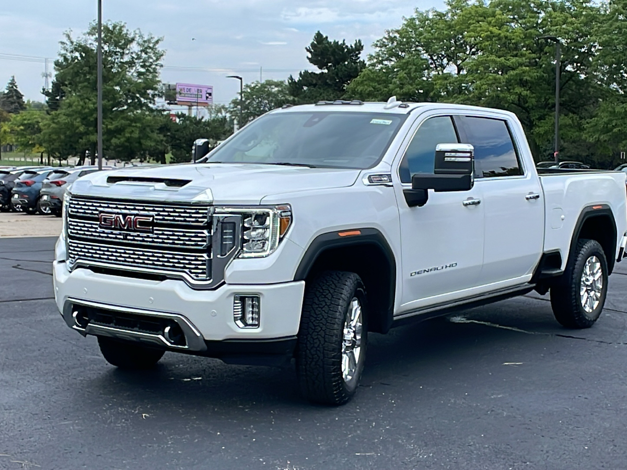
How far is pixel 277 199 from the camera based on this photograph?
5195mm

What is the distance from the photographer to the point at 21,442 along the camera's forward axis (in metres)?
4.97

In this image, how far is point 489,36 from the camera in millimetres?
51831

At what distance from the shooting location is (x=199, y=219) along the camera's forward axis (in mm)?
5164

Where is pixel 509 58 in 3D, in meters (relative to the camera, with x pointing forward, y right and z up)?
(50.54, 11.13, 10.03)

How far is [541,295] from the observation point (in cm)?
1037

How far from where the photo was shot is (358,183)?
19.2 feet

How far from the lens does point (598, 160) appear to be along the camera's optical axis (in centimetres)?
7139

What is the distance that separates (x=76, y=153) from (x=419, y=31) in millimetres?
25132

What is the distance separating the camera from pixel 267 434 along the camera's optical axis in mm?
5103

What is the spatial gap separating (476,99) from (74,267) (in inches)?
1907

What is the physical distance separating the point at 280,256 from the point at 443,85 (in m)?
51.8

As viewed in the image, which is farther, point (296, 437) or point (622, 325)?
point (622, 325)

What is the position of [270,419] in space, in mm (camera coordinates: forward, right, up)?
(5389, -254, -1107)

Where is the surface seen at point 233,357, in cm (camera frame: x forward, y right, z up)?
(529, -47, -72)

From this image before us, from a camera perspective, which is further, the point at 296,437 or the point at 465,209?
the point at 465,209

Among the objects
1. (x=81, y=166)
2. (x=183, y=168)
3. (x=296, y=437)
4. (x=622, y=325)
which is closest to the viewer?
(x=296, y=437)

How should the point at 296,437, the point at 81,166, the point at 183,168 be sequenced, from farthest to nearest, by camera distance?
1. the point at 81,166
2. the point at 183,168
3. the point at 296,437

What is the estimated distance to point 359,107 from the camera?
7053mm

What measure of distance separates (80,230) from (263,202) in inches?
52.7

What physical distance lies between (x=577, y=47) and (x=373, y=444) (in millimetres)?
49027

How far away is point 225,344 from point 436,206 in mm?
2044
